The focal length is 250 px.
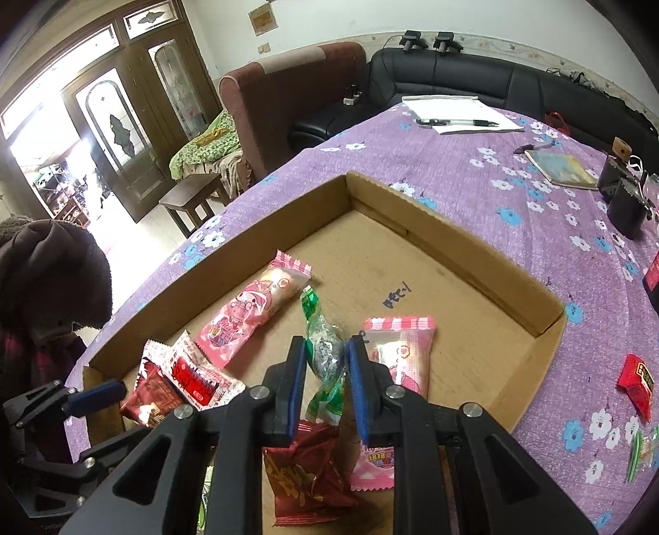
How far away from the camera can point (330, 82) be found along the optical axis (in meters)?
1.131

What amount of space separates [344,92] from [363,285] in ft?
5.019

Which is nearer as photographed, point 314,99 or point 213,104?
point 314,99

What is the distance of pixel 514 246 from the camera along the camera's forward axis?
0.167 m

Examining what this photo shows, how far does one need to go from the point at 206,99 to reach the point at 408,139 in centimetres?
320.5

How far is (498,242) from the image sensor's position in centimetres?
17.3

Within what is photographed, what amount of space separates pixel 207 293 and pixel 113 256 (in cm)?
277.2

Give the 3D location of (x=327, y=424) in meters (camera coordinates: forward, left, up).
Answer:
(0.106, 0.000, -0.070)

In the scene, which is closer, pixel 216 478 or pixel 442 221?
pixel 216 478

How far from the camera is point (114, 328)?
0.197 meters

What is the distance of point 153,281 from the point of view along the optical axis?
0.228 metres

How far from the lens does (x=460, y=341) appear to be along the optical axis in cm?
13.6

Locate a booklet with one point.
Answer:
(564, 169)

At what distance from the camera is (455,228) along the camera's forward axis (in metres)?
0.145

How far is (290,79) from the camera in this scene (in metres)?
0.972

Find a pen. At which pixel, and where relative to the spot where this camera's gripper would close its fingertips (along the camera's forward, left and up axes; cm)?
(475,123), offset (18.4, -24.7, 29.5)

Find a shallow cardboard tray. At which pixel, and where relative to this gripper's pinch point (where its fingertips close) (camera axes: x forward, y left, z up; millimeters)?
(453, 231), offset (17, -80, 66)

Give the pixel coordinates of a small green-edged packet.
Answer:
[643,453]

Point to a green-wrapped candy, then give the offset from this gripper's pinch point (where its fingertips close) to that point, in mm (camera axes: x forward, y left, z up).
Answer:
(325,350), offset (-18, 2, 3)

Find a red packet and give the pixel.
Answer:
(639, 383)

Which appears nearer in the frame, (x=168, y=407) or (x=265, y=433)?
(x=265, y=433)

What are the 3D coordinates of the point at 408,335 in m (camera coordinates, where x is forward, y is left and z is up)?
(0.131, -0.044, -0.032)
